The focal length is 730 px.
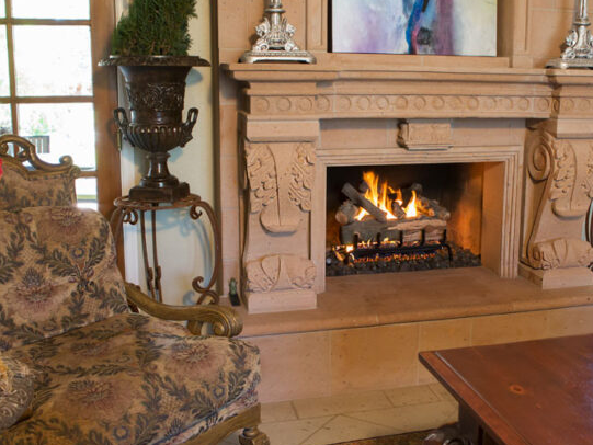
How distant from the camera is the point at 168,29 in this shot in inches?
113

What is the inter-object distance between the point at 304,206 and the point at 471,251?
115cm

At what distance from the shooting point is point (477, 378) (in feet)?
5.91

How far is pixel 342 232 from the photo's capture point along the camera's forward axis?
141 inches

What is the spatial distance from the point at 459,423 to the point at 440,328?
125cm

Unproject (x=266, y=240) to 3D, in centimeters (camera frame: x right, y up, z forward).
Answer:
(-12, -8, 310)

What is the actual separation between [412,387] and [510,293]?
634 millimetres

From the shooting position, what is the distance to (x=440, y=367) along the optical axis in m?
1.90

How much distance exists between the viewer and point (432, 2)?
3206 millimetres

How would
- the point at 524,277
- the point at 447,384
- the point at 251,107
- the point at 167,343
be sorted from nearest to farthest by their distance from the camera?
1. the point at 447,384
2. the point at 167,343
3. the point at 251,107
4. the point at 524,277

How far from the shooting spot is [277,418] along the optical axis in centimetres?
282

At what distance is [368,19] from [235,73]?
0.70 meters

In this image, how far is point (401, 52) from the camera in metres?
3.20

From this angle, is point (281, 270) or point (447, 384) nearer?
point (447, 384)

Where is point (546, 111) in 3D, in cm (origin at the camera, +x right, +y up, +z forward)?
(114, 51, 322)

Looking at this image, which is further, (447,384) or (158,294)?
(158,294)

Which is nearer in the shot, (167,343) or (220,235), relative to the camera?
(167,343)

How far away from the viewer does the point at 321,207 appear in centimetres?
318

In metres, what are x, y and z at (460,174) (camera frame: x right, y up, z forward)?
(0.88, 0.25, 3.80)

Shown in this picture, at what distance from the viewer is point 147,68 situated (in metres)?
2.83

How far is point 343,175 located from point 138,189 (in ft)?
3.58

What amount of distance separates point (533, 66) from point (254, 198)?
4.66 ft

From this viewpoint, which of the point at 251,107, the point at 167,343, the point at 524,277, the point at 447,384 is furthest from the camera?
the point at 524,277
